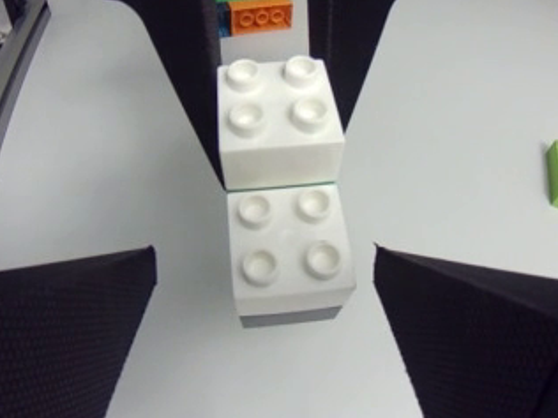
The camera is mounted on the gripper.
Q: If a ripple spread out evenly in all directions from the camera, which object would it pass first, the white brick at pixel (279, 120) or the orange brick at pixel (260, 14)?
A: the white brick
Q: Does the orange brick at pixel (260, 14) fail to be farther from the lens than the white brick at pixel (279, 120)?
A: no
